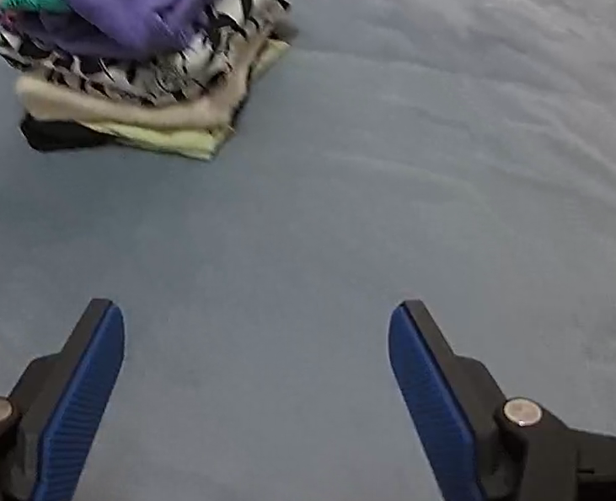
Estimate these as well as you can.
Q: For the point at <162, 156> and the point at <593, 315>, whose distance to the camera is larger?
A: point at <162, 156>
Q: At what distance from the camera does the point at <243, 7> appear? Use cm. Number only.
A: 53.7
Q: How much distance separates the camera from the point at <118, 40>? Use cm. Number only.
A: 45.4
Q: Find which of the point at <109, 433> and the point at <525, 308> lies farther from the camera.
A: point at <525, 308>
Q: Tell me the distance between the camera and the point at <65, 314>. Use cm. Number only.
A: 44.7
